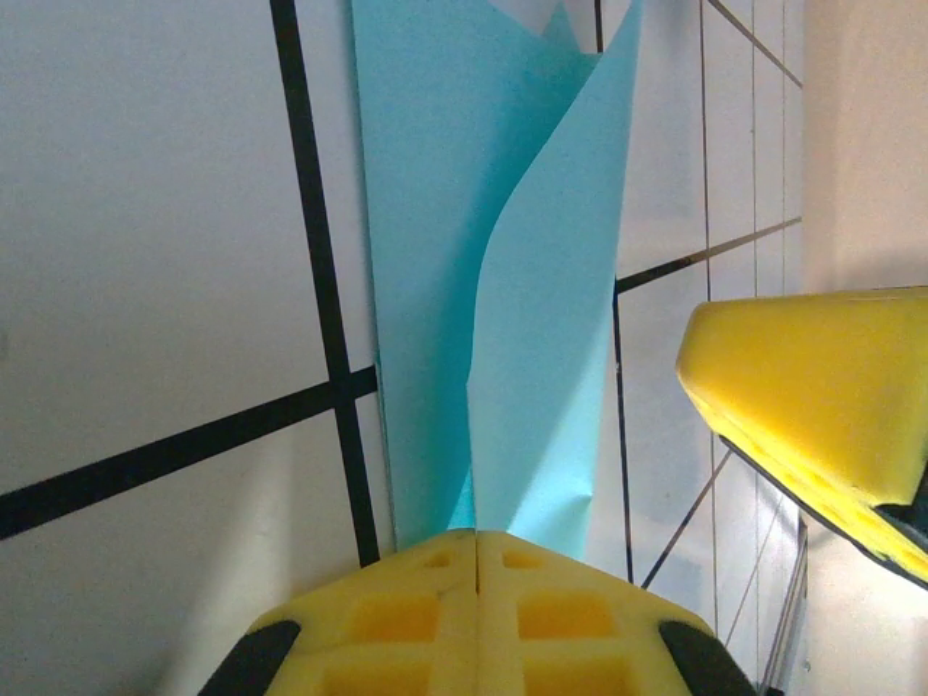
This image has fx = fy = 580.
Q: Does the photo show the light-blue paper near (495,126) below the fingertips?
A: no
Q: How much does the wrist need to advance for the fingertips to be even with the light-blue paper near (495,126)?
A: 49 millimeters
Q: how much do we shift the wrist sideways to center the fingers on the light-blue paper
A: 5 millimeters right
